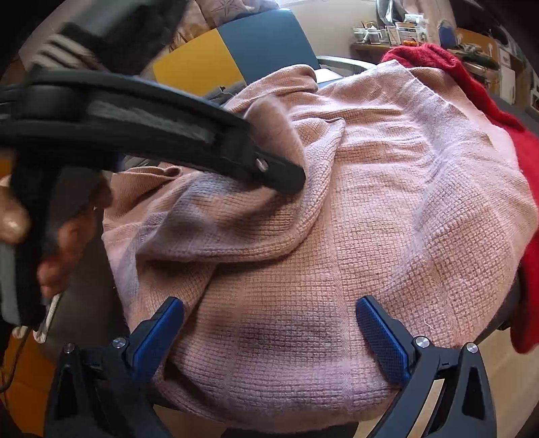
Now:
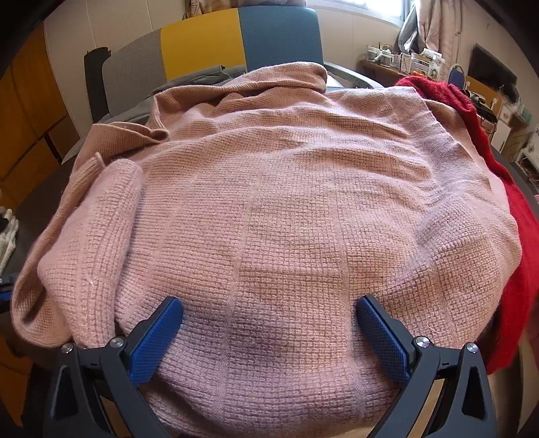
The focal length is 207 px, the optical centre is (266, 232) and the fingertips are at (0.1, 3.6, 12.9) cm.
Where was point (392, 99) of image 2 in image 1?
[378, 78]
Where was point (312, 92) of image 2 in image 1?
[303, 94]
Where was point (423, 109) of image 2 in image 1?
[409, 78]
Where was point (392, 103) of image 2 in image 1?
[379, 82]
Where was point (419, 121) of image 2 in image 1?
[408, 91]
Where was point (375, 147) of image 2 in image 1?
[368, 135]
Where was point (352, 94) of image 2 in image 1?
[341, 85]
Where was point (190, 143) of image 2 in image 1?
[199, 174]
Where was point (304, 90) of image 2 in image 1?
[295, 95]
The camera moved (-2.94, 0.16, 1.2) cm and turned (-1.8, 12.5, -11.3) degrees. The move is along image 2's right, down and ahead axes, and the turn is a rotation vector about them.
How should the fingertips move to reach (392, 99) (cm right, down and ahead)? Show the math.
In image 1: (378, 78)
Lens distortion: large, but it has little effect on this depth
Without the rotation = (378, 78) rotated by (1.8, -12.5, 11.3) degrees = (352, 103)
Disparity in x = 352 − 392 = -40 px
Pixels from centre = 352 − 266 = 86 px
Depth = (focal length × move right − pixels from centre × move ahead) / disparity = (207 × (-2.94) − 86 × 1.2) / (-40) = (-608.58 − 103.2) / (-40) = -711.78 / (-40) = 17.8 cm
Right of the camera ≈ 15.3 cm
Down from the camera ≈ -16.2 cm
From the fingertips = (right, down, depth) − fingertips = (15.3, -16.2, 17.8) − (0.1, 3.6, 12.9) = (15.2, -19.8, 4.9) cm
Is that point where the fingertips would close? no
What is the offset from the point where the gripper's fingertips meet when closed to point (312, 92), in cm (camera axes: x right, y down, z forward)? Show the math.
In image 1: (303, 94)
Lens distortion: too large to triangulate
Depth by eye ≈ 23.3 cm
Right of the camera ≈ 6.3 cm
Down from the camera ≈ -19.3 cm
From the fingertips = (right, down, depth) − fingertips = (6.3, -19.3, 23.3) − (0.1, 3.6, 12.9) = (6.2, -22.9, 10.4) cm
Is that point where the fingertips would close? no
